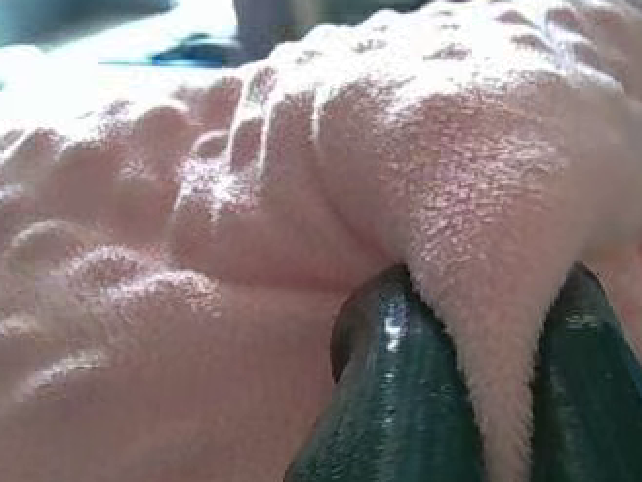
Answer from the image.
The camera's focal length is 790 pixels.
Tell me how far into the scene the spot at (340, 365) sits, measured from the camera. A rough figure will do. Answer in a sentence. The spot at (340, 365) is at a depth of 8 cm.
Is the spot at (385, 445) nearer the camera than the spot at (90, 473) is? Reply YES or NO. YES
In terms of distance from the camera, by what margin does the spot at (79, 237) exceed the spot at (500, 371)? A rough figure will do. Answer in a sentence. The spot at (79, 237) is farther from the camera than the spot at (500, 371) by 7 cm.
Let me know whether the spot at (184, 438) is farther from the camera than 5 cm. Reply YES or NO. YES
